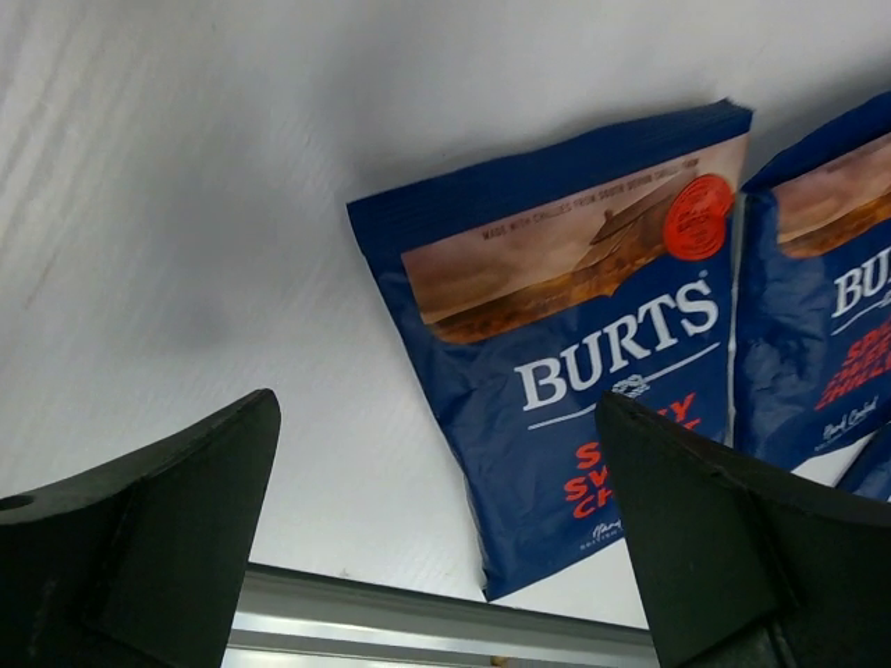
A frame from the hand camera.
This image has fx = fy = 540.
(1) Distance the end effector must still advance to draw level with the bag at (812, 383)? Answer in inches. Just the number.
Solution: 2.3
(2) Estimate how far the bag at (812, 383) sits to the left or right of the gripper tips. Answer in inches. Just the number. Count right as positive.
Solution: +6.5
